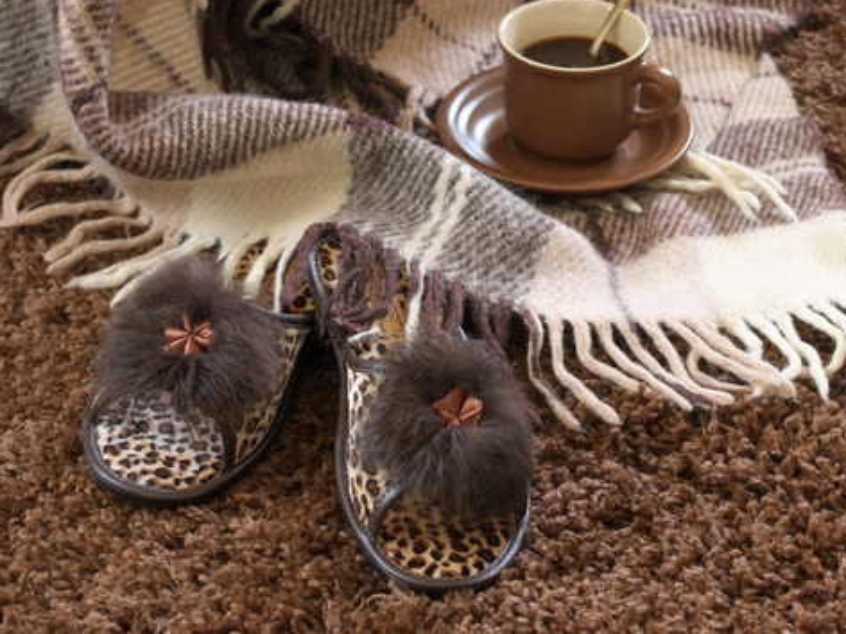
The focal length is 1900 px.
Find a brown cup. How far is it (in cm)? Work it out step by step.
Position in the image: (579, 92)
Edges: (499, 45), (671, 115)
Apparent size = √((671 - 499)² + (115 - 45)²) = 186 px
Real size ≈ 11.1 cm
Distance = focal length · real size / apparent size = 1900 · 11.1 / 186 = 113.4 cm
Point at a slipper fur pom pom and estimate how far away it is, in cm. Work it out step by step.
Position in the image: (445, 443)
Edges: (398, 350), (513, 513)
Apparent size = √((513 - 398)² + (513 - 350)²) = 199 px
Real size ≈ 10.0 cm
Distance = focal length · real size / apparent size = 1900 · 10.0 / 199 = 95.5 cm
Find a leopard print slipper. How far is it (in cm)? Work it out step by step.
Position in the image: (388, 484)
Edges: (330, 237), (474, 584)
Apparent size = √((474 - 330)² + (584 - 237)²) = 376 px
Real size ≈ 19.0 cm
Distance = focal length · real size / apparent size = 1900 · 19.0 / 376 = 96.0 cm
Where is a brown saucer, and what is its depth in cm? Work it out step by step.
Position in the image: (542, 174)
Edges: (436, 124), (676, 162)
Apparent size = √((676 - 436)² + (162 - 124)²) = 243 px
Real size ≈ 15.0 cm
Distance = focal length · real size / apparent size = 1900 · 15.0 / 243 = 117.3 cm
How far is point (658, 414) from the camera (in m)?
1.04
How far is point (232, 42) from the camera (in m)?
1.22
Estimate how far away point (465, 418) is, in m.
0.95
